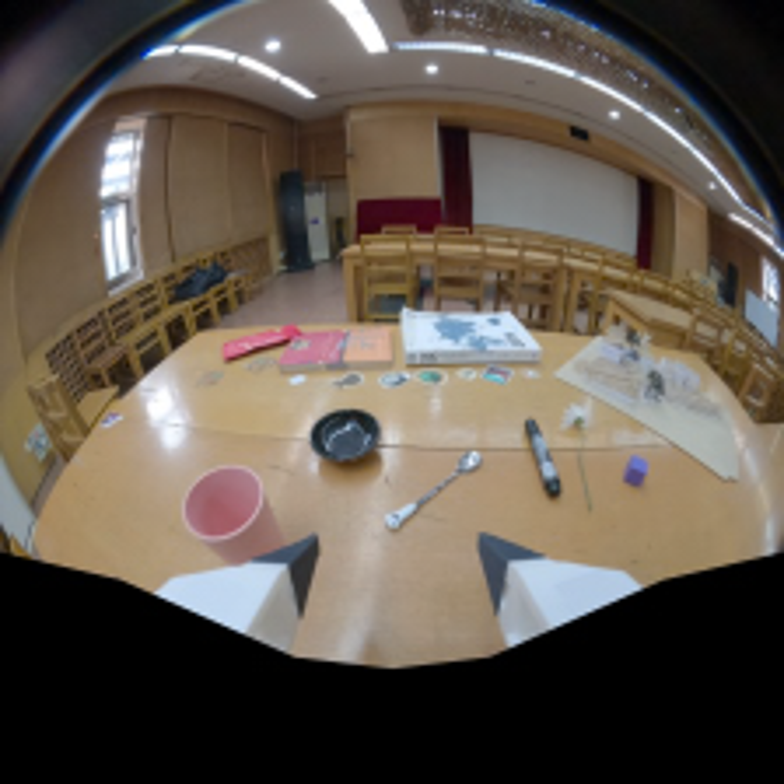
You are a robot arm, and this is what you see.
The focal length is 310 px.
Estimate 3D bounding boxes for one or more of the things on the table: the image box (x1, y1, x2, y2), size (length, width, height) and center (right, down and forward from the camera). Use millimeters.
- black marker: [525, 420, 560, 497], [126, 22, 21], [195, 86, 364] mm
- black bowl: [312, 410, 382, 462], [86, 81, 30], [-63, 64, 402] mm

